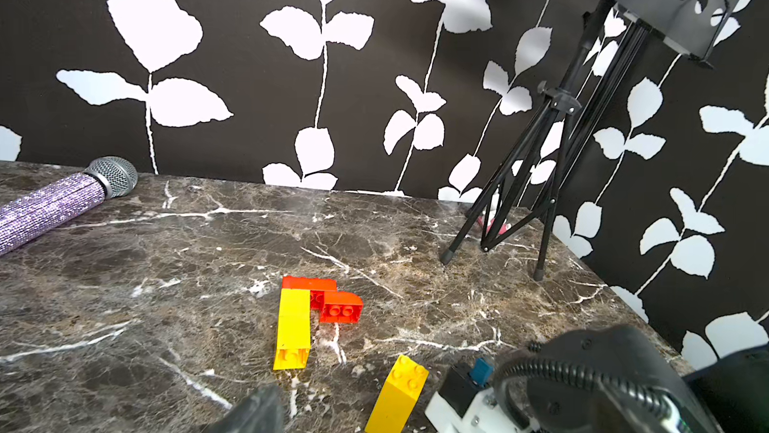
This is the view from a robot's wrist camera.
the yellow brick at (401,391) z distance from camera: 287 millimeters.
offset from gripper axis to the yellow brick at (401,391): 25 millimeters to the left; 172 millimeters down.
